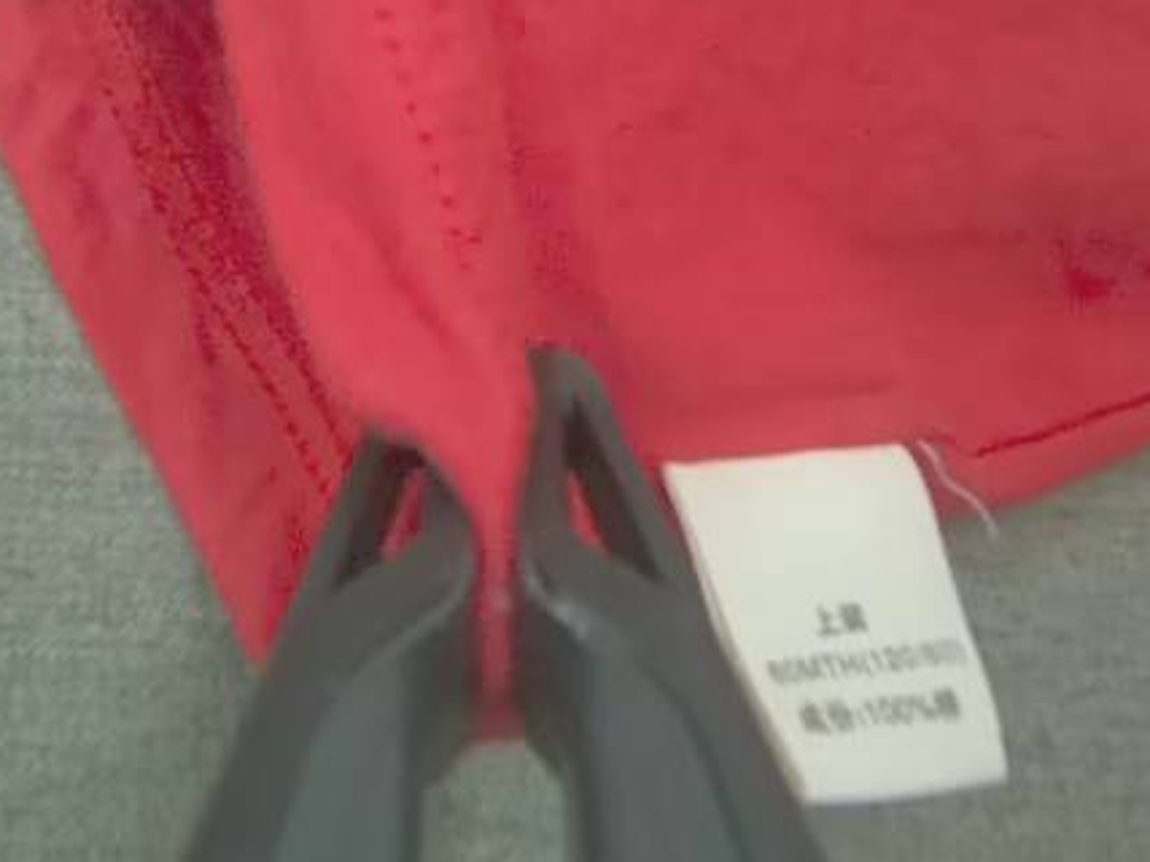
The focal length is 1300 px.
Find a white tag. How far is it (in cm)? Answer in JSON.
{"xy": [817, 532], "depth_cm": 13.0}
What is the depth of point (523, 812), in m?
0.116
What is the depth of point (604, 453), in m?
0.092
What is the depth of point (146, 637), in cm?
11.3
